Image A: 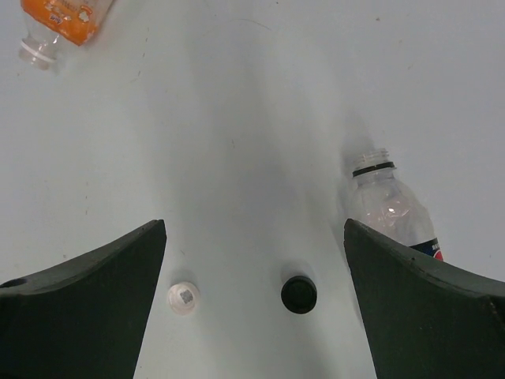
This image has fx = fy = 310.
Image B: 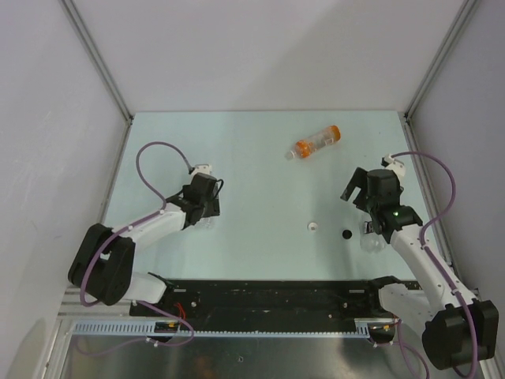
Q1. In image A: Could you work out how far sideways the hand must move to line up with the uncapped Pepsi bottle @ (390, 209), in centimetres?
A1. 9.2 cm right

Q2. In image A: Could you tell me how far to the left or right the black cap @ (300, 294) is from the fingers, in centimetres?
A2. 3.9 cm right

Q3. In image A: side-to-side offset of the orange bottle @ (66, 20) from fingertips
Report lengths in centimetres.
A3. 17.6 cm left

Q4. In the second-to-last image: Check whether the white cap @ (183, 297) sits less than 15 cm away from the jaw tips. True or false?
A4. false

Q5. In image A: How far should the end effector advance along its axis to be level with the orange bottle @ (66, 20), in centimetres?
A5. 22.2 cm

